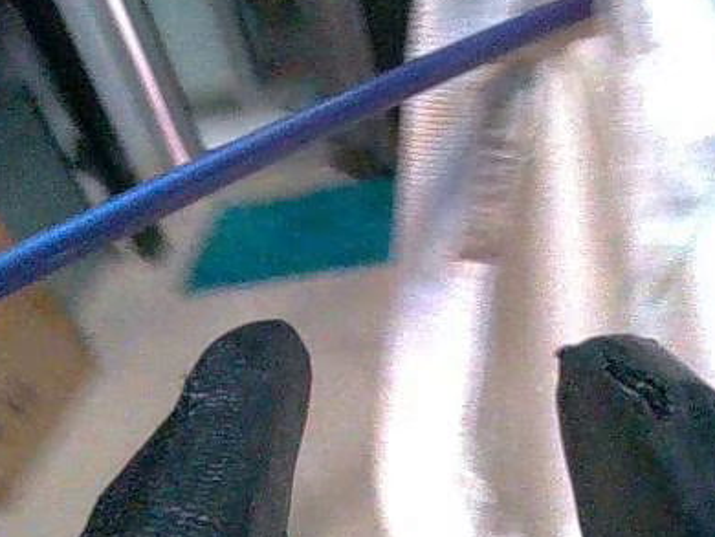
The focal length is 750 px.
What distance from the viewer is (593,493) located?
86mm

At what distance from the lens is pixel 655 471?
70 mm

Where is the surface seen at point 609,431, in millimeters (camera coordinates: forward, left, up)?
(81, -28, -18)

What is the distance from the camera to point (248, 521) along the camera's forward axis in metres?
0.063

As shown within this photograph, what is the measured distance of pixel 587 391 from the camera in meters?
0.088

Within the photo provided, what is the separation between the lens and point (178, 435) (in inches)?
2.81

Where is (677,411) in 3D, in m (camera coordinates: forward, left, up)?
(0.074, -0.032, -0.014)

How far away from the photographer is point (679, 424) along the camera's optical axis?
7.2 cm

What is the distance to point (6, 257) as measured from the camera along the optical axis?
141mm

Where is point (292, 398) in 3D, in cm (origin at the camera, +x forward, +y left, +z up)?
(8.1, 0.7, -1.4)

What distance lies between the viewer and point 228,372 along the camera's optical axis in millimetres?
81

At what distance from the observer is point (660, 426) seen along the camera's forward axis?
7.3 cm
